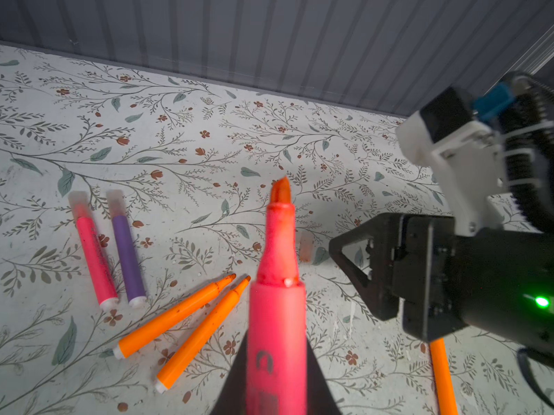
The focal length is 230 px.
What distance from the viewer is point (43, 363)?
0.619 ft

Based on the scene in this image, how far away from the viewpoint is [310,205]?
36.6cm

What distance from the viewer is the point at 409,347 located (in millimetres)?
287

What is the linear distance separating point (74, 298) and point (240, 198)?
0.204m

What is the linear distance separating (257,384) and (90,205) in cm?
29.8

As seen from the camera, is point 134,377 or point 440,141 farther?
point 134,377

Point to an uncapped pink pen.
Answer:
(277, 305)

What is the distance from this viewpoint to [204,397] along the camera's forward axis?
0.207 m

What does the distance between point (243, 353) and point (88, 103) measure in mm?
432

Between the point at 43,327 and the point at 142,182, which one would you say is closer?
the point at 43,327

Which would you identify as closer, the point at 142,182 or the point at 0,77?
the point at 142,182

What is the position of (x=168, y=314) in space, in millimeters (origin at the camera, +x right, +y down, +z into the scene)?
(-104, 95, 221)

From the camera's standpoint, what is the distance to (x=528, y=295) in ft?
0.368

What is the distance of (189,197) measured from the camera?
1.026ft

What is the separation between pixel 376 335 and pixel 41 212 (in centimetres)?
40.1

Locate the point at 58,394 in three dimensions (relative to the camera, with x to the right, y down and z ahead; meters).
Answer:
(-0.173, 0.138, 0.182)

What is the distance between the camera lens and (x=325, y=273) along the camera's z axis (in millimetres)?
310

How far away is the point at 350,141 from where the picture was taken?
0.497 m
